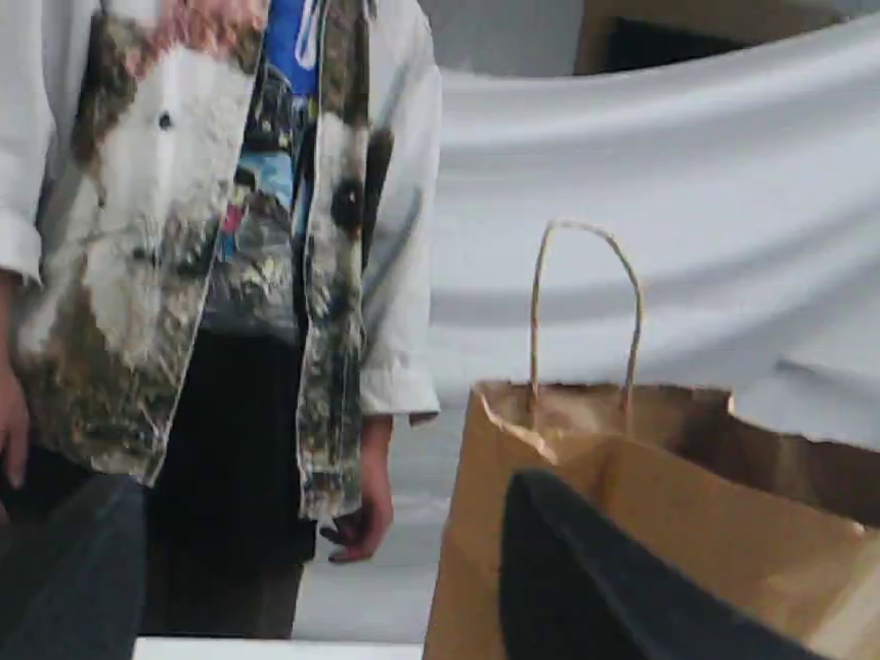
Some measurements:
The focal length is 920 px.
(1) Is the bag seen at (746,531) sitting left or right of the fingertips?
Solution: right
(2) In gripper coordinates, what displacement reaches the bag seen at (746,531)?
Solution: right 158 mm, down 122 mm, forward 187 mm
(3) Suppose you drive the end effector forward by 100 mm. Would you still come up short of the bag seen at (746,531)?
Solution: yes
